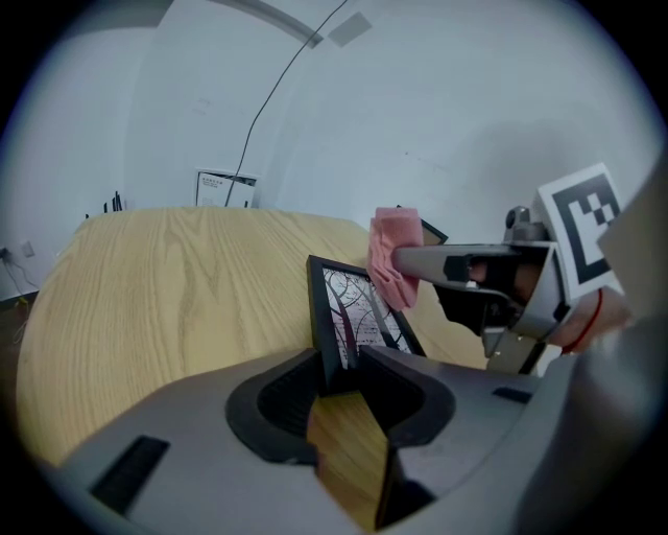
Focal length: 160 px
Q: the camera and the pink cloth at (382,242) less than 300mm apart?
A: yes
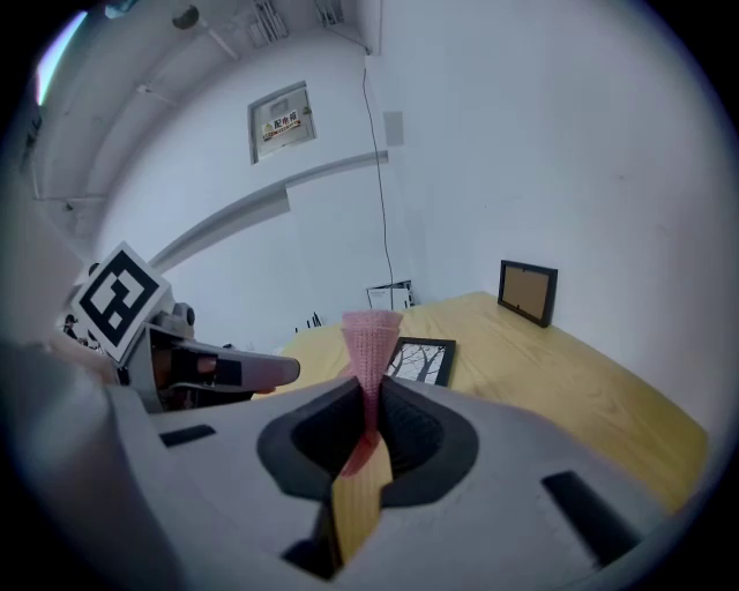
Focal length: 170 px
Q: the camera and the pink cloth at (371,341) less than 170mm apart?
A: yes
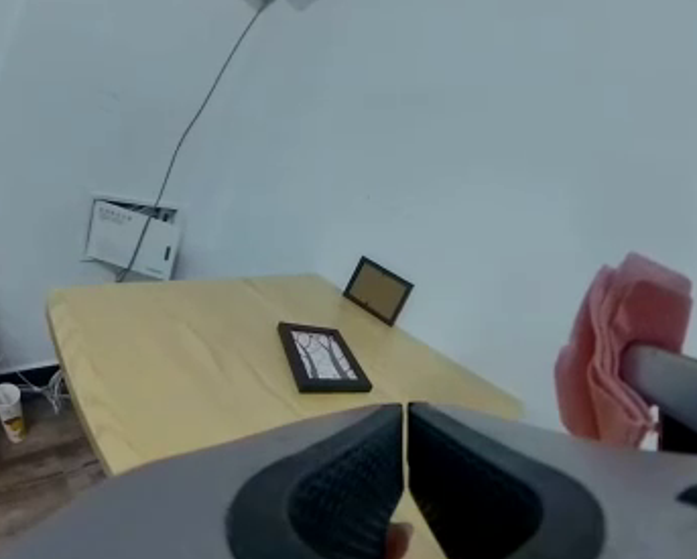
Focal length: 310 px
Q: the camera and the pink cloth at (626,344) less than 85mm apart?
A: no
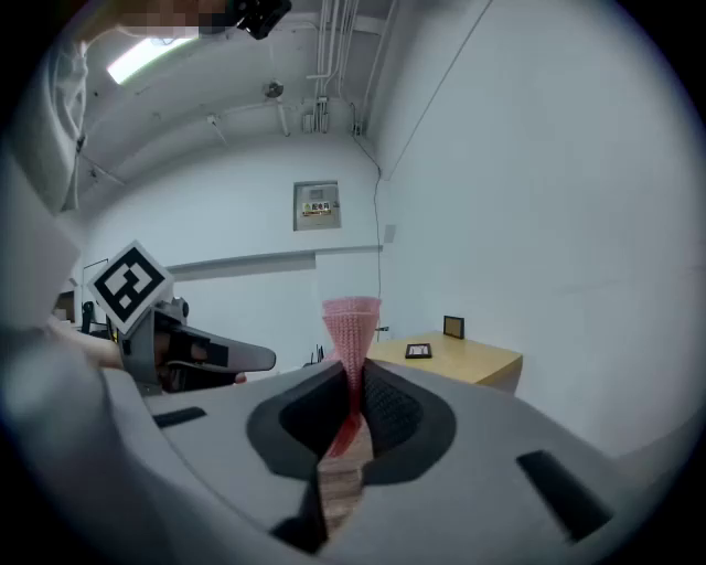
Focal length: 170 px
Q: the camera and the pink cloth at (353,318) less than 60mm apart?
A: no
